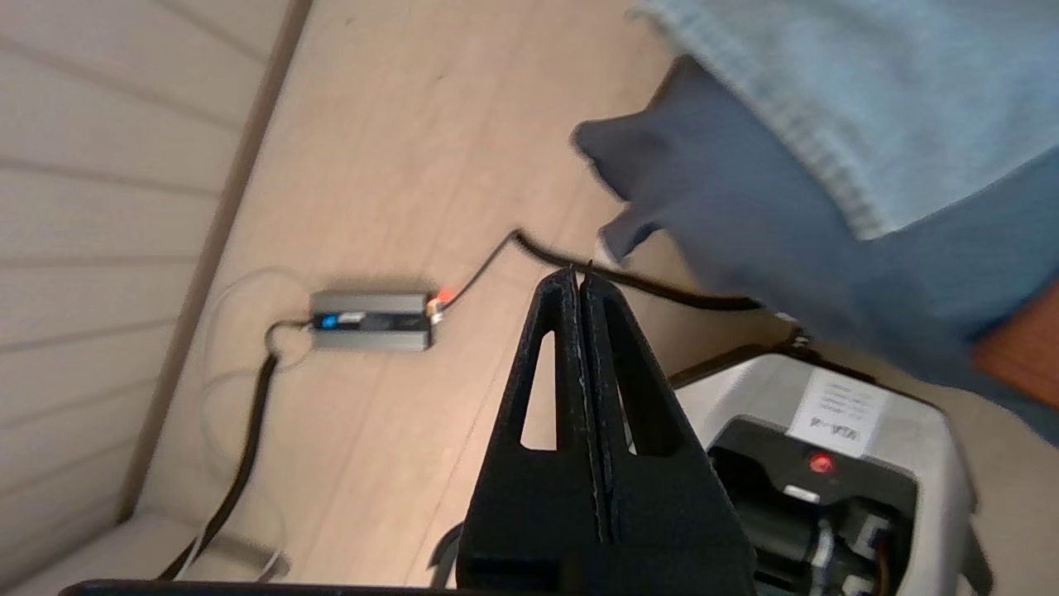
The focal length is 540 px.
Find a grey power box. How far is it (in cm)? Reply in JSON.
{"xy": [361, 321], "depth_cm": 106.2}
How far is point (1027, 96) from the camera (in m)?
0.33
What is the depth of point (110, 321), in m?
0.98
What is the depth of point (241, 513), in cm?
117.0
